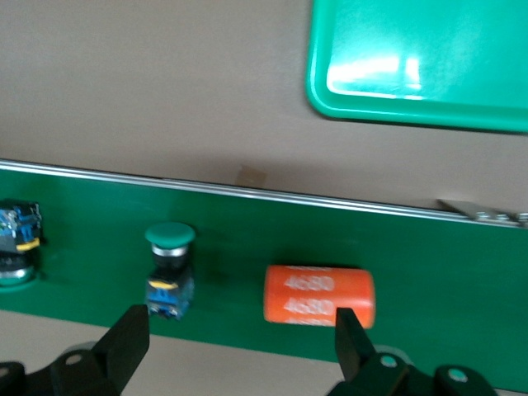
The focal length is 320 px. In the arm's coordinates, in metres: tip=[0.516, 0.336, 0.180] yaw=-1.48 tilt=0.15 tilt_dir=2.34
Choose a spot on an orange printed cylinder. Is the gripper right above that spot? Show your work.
Orange printed cylinder: at (301, 294)
Where the gripper would land: (267, 242)
Gap right in the image: about 0.030 m
Gap up in the image: about -0.029 m
Image right, in the arm's axes = (cos(yaw), sin(yaw)) = (cos(-1.48), sin(-1.48)) = (0.091, -0.996)
Image up, in the arm's axes = (-sin(yaw), cos(yaw)) = (0.996, 0.091)
Move = gap right * image right + gap up * image up = 0.030 * (0.091, -0.996) + (-0.029) * (0.996, 0.091) = (-0.026, -0.033) m
Target = tip + move = (0.516, 0.336) + (-0.026, -0.033) = (0.490, 0.303) m
Distance to move = sqrt((-0.026)^2 + (-0.033)^2) = 0.042 m
Lined up (within 0.02 m)? 0.042 >= 0.02, so no
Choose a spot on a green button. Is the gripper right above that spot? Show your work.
Green button: at (167, 235)
Where the gripper would land: (267, 242)
Gap right in the image: about -0.079 m
Gap up in the image: about 0.010 m
Image right, in the arm's axes = (cos(yaw), sin(yaw)) = (cos(-1.48), sin(-1.48)) = (0.091, -0.996)
Image up, in the arm's axes = (-sin(yaw), cos(yaw)) = (0.996, 0.091)
Move = gap right * image right + gap up * image up = -0.079 * (0.091, -0.996) + 0.010 * (0.996, 0.091) = (0.003, 0.080) m
Target = tip + move = (0.516, 0.336) + (0.003, 0.080) = (0.519, 0.416) m
Distance to move = sqrt(0.003^2 + 0.080^2) = 0.080 m
Lined up (within 0.02 m)? 0.080 >= 0.02, so no
